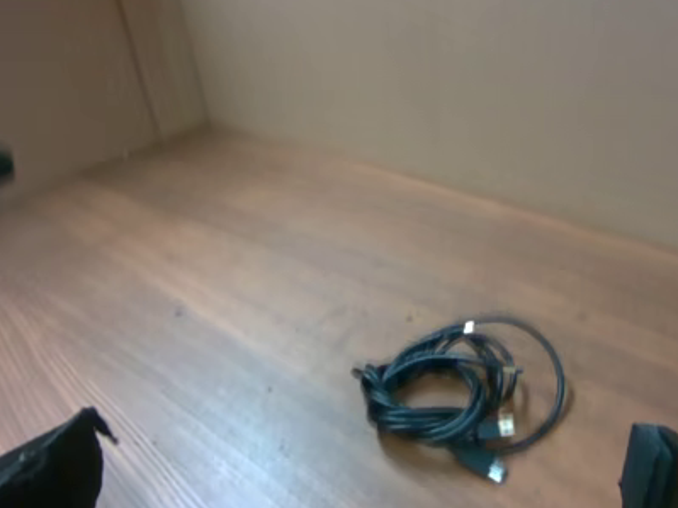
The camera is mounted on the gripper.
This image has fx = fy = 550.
What's the distance to the spot at pixel (203, 126) from the camera position? Give it in inches.
Answer:
43.3
What's the spatial distance between the spot at pixel (641, 237) and the spot at pixel (386, 354)? Give it in inches.
Answer:
13.3
What's the 3D distance the spot at pixel (62, 214) to the spot at pixel (306, 14)? Give it in inches.
Answer:
18.6
depth from camera for the spot at pixel (62, 214)
Give it in inches.
Answer:
33.4
Which one is deeper in the image, the spot at pixel (306, 14) or the spot at pixel (223, 121)?
Answer:
spot at pixel (223, 121)
What's the z-distance of the spot at pixel (33, 43) from the camera? Give it in inches.
Answer:
34.2
